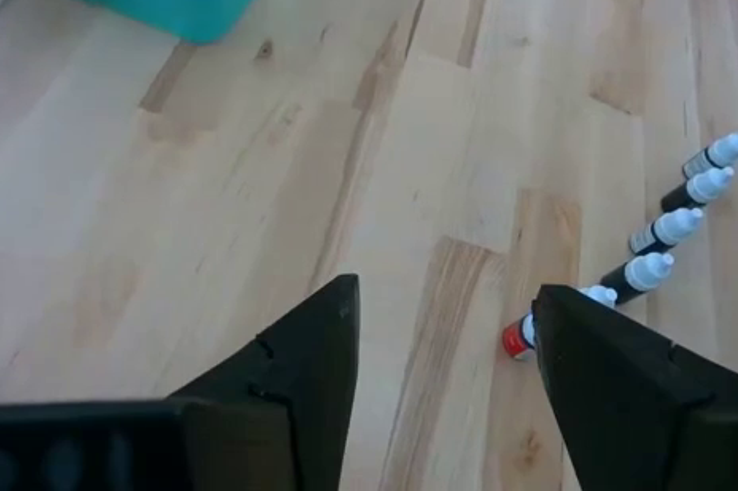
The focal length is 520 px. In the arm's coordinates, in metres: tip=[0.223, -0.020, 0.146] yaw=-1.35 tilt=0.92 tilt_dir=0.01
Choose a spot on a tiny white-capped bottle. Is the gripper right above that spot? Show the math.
Tiny white-capped bottle: pixel (706, 186)
Going straight down, the gripper lands at: (343, 415)
Error right in the picture ~ 0.201 m
Error up in the picture ~ 0.129 m
Picture right, in the arm's axes = (cos(yaw), sin(yaw)) = (cos(-1.35), sin(-1.35)) = (0.219, -0.976)
Picture up, in the arm's axes = (-sin(yaw), cos(yaw)) = (0.976, 0.219)
Move = error right * picture right + error up * picture up = 0.201 * (0.219, -0.976) + 0.129 * (0.976, 0.219) = (0.170, -0.168) m
New position = tip + move = (0.223, -0.020) + (0.170, -0.168) = (0.393, -0.188) m
Length of the move = sqrt(0.170**2 + (-0.168)**2) = 0.239 m
Lined up (within 0.02 m)? 0.239 >= 0.02, so no
